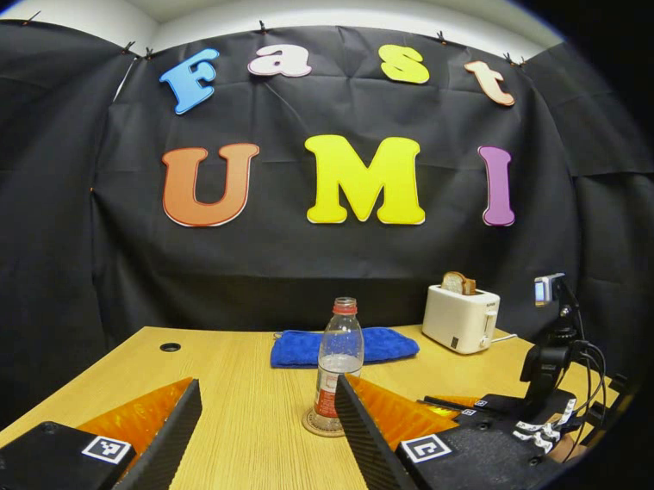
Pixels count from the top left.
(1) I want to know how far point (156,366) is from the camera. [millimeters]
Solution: 419
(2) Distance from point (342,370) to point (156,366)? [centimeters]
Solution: 38.8
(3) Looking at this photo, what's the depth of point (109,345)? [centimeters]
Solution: 60.4
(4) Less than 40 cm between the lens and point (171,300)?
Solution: No.
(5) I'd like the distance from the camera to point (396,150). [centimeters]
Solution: 76.5
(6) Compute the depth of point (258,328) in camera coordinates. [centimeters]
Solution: 72.1
